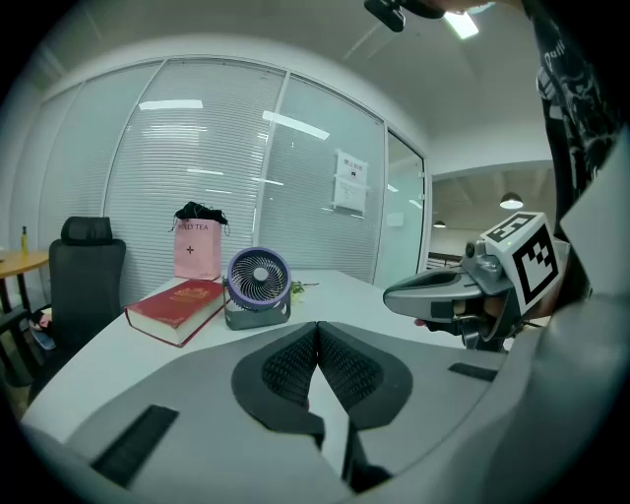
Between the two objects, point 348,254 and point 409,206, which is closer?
point 348,254

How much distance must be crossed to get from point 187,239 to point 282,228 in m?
0.559

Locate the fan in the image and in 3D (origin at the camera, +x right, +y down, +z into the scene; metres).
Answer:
(259, 286), at (-0.130, 0.084, 0.334)

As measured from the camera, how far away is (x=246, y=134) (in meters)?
0.772

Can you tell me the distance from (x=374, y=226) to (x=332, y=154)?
29.25 inches

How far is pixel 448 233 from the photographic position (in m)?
2.493

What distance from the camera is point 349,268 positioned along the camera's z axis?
125.9cm

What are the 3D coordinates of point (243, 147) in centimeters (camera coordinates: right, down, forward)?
(-45.1, -66.6, 78.1)

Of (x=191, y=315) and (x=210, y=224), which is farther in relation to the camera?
(x=210, y=224)

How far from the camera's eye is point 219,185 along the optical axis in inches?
29.92

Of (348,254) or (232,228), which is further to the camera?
(348,254)

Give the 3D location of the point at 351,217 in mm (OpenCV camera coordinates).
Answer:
(313, -288, 1202)

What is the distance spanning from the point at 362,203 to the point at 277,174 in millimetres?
743

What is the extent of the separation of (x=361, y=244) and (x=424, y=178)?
5.327 feet

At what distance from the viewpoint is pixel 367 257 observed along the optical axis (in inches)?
52.69

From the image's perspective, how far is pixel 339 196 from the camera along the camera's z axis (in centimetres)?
111.3

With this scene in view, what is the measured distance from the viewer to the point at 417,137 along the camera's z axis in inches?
60.04

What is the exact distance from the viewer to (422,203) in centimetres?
179.8
